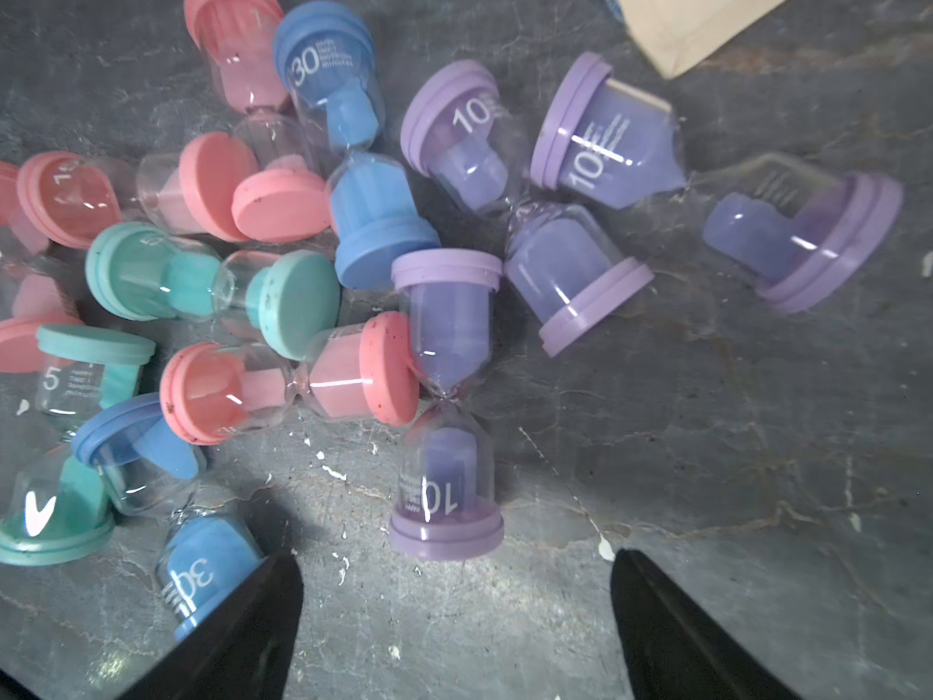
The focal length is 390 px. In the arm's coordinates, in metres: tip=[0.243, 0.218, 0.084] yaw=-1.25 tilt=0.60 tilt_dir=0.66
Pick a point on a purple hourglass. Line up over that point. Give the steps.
Purple hourglass: at (444, 473)
Going straight down, the gripper lands at: (487, 514)
Error right in the image ≈ -0.015 m
Error up in the image ≈ 0.013 m
Image right, in the arm's axes = (cos(yaw), sin(yaw)) = (cos(-1.25), sin(-1.25)) = (0.315, -0.949)
Image up, in the arm's axes = (-sin(yaw), cos(yaw)) = (0.949, 0.315)
Move = error right × image right + error up × image up = -0.015 × (0.315, -0.949) + 0.013 × (0.949, 0.315) = (0.008, 0.018) m
Goal = tip + move = (0.243, 0.218) + (0.008, 0.018) = (0.251, 0.236) m
Distance to move = √(0.008² + 0.018²) = 0.01970 m
Lined up to begin with (within 0.02 m)? 0.01970 < 0.02, so yes
